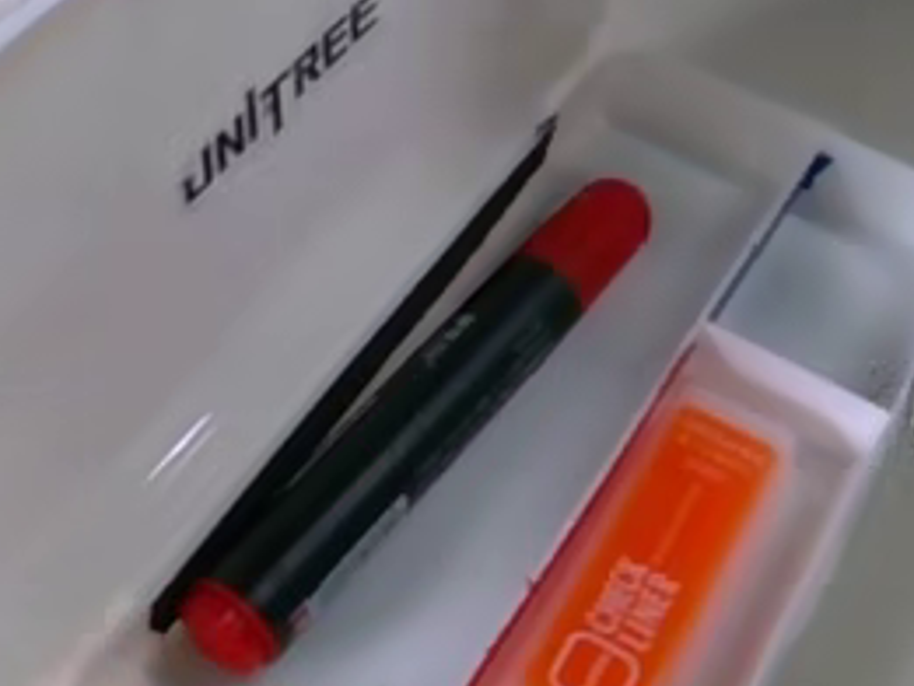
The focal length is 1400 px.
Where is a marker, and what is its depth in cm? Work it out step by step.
Location: (460, 376)
Edge pixels: (385, 387), (456, 454)
Size in the image = √((456 - 385)² + (454 - 387)²) = 98 px
Real size ≈ 1.7 cm
Distance from the camera = focal length × real size / size in the image = 1400 × 1.7 / 98 = 24.3 cm
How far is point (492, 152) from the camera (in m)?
0.281
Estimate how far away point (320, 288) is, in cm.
24.7
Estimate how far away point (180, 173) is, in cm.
20.8
